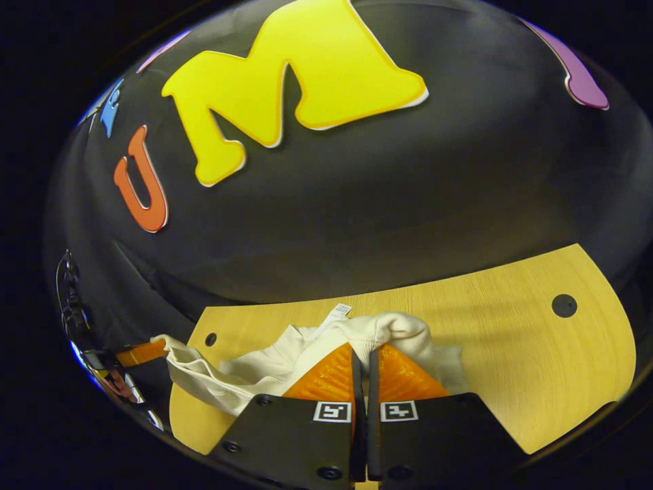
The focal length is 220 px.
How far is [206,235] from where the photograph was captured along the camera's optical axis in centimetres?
40.9

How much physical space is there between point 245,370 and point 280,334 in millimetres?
128

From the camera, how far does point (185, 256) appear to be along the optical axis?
1.615ft

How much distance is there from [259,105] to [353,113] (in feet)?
0.395

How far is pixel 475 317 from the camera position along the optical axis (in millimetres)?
279

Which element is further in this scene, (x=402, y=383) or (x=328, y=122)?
(x=328, y=122)

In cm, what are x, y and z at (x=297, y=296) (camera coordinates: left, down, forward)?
(7.2, 13.7, 50.4)

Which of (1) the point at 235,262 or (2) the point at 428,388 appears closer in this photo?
(2) the point at 428,388

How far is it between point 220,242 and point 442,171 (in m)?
0.418

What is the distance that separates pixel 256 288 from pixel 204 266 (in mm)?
151

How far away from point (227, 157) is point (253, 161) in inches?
1.84

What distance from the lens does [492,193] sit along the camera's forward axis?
0.226 m

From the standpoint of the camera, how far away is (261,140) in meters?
0.248

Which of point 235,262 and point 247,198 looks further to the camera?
point 235,262

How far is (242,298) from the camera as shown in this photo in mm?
573

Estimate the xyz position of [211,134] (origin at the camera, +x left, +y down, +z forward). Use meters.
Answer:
(0.180, -0.182, 0.250)

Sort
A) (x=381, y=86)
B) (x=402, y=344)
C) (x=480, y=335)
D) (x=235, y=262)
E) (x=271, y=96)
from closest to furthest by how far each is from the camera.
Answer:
(x=402, y=344)
(x=381, y=86)
(x=271, y=96)
(x=480, y=335)
(x=235, y=262)

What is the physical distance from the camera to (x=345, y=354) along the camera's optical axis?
4.44 inches

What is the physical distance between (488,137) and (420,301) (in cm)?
33.0

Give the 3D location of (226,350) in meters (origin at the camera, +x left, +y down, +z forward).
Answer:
(0.274, 0.302, 0.463)

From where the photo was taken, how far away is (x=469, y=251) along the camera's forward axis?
12.31 inches

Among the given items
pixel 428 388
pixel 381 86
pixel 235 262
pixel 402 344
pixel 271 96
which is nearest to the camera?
pixel 428 388

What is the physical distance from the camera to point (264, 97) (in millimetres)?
203
